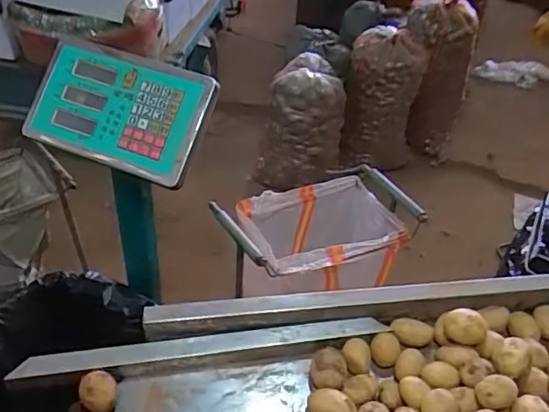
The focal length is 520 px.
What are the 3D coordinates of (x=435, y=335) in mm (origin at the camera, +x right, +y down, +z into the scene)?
(198, 160, 642)

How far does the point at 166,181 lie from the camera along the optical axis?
2.162 ft

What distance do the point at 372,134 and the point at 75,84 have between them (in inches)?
55.43

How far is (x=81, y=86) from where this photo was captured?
69.4 cm

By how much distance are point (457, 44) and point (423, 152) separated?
0.436 metres

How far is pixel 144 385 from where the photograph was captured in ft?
1.951

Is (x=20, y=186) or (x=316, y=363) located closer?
(x=316, y=363)

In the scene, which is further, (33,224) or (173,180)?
(33,224)

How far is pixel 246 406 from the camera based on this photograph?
0.581 meters

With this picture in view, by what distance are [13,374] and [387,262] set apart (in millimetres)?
659

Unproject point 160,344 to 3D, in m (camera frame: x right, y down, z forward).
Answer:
(-0.132, 0.161, 0.606)

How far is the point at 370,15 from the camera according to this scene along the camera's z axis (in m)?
1.997

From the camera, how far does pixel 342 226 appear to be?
1.040 metres

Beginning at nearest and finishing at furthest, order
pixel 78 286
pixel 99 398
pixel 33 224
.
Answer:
pixel 99 398, pixel 78 286, pixel 33 224

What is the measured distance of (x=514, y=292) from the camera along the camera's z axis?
0.670 meters

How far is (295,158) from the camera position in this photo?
1.879m

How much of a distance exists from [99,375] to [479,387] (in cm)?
40.4

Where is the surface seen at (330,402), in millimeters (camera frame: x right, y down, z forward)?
(60, 211, 561)

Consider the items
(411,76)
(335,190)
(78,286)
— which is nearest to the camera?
(78,286)

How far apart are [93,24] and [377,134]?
1.039 metres

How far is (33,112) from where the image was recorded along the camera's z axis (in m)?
0.691

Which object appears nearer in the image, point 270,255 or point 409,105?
point 270,255

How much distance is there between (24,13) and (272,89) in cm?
82.4
